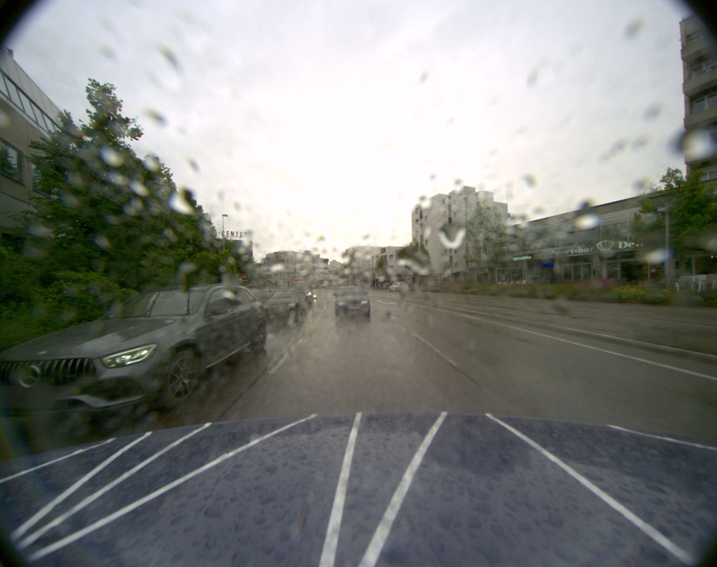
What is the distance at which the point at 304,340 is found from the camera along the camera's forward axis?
25.0 feet

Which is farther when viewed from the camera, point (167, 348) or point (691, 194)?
point (691, 194)

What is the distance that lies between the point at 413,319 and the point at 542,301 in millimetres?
10513

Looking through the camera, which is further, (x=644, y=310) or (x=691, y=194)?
(x=691, y=194)

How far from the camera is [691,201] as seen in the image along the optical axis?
55.3 feet

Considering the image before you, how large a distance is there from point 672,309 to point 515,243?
23063mm

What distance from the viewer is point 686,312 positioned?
9849 millimetres

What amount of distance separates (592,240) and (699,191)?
784cm

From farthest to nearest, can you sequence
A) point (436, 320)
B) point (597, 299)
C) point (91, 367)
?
1. point (597, 299)
2. point (436, 320)
3. point (91, 367)

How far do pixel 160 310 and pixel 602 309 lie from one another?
1631 centimetres

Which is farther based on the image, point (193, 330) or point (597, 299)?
point (597, 299)

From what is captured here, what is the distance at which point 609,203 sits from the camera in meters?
23.4

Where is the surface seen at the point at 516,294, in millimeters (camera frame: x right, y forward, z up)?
(11662, 18756, -576)

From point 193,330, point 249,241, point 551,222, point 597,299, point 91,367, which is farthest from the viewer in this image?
point 249,241

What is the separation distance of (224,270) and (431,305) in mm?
12363

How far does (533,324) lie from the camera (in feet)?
28.5

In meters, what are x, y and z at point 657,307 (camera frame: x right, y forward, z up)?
(13.20, 11.19, -0.93)

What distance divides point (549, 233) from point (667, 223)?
39.3 feet

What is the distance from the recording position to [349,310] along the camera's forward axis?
11738 mm

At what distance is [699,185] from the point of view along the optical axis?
16556mm

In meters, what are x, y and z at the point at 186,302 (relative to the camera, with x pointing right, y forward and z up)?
(-3.05, 4.42, -0.28)

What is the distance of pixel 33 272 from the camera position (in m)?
9.04

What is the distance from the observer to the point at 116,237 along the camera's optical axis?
13.1m
